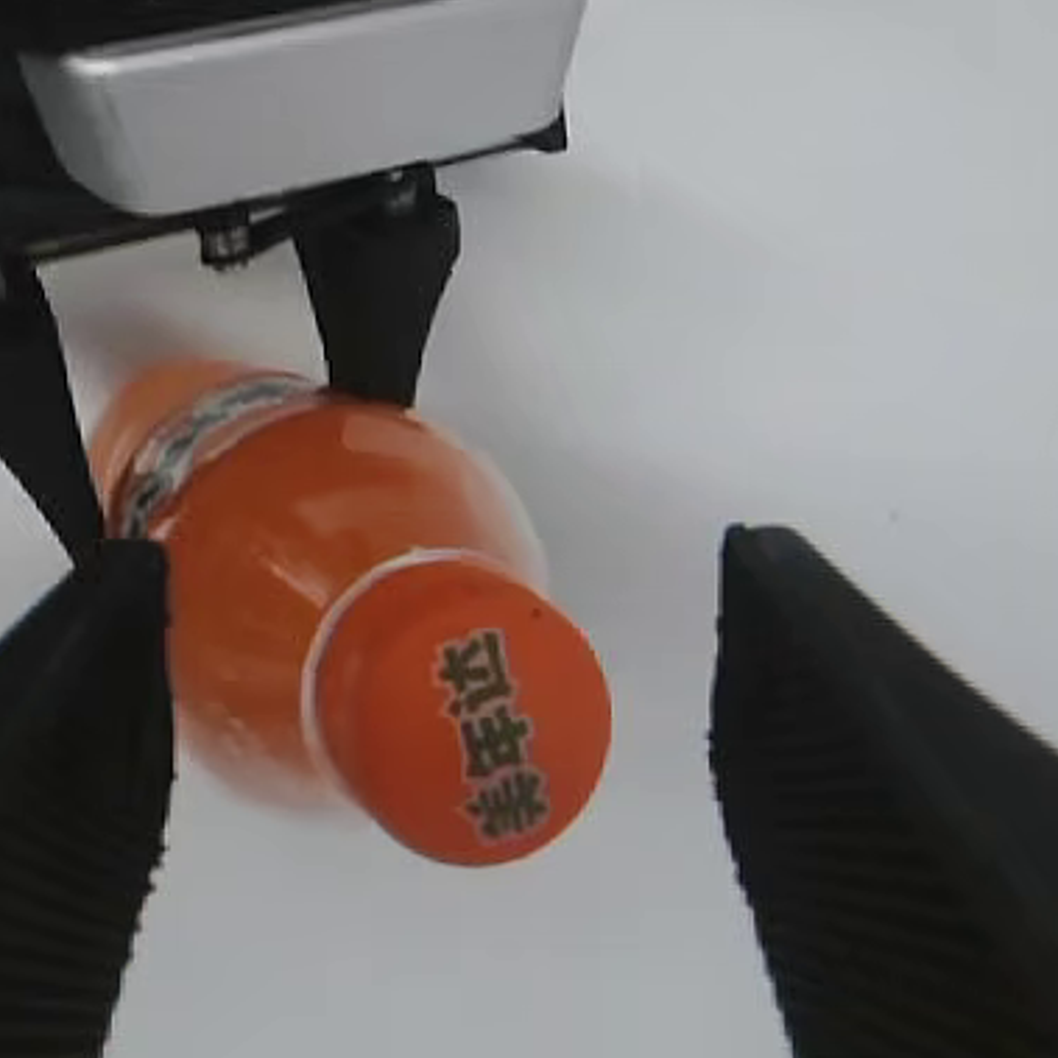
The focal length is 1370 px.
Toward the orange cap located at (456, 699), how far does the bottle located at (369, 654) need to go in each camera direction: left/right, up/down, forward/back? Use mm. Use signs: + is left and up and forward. [-9, -4, -1]
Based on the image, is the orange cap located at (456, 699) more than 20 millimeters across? Yes.
